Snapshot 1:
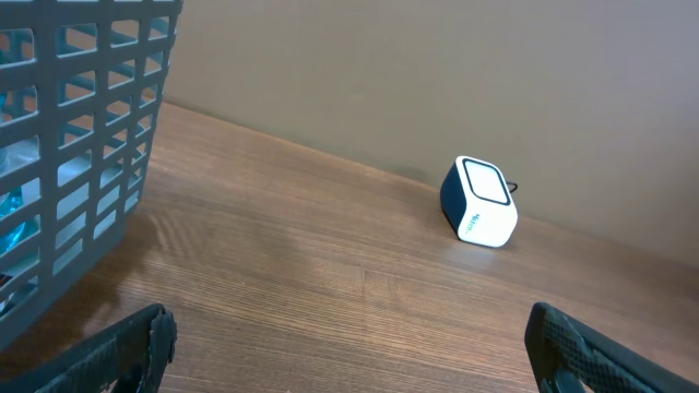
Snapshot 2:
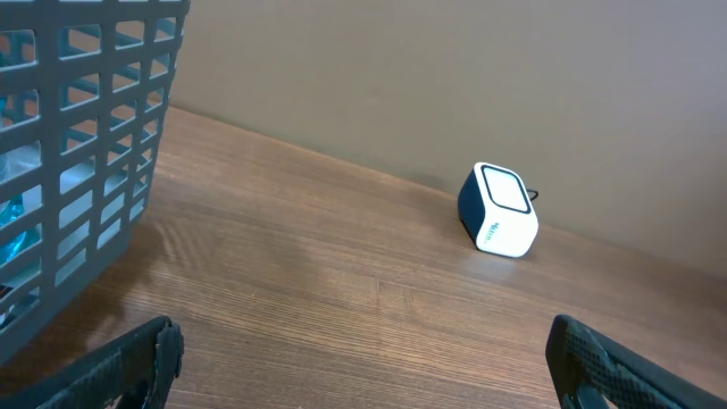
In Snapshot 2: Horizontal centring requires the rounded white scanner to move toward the left.
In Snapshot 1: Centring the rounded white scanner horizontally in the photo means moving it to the left.
